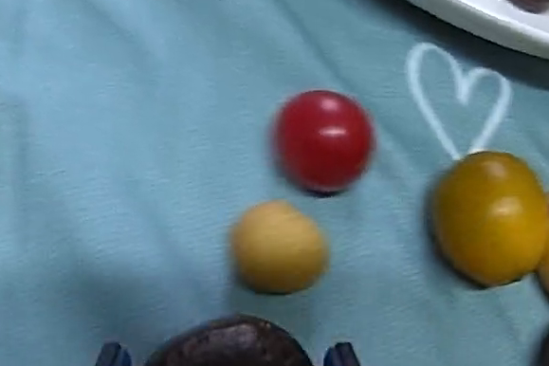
If the image is given a quarter turn clockwise, would the small tan fruit at 278,247 end up above or below the yellow-green fruit at 491,216?
Above
After swapping the positions of the red tomato at 321,141 and the yellow-green fruit at 491,216 in an editor, which side of the red tomato at 321,141 is the yellow-green fruit at 491,216 on, left or right?
Left
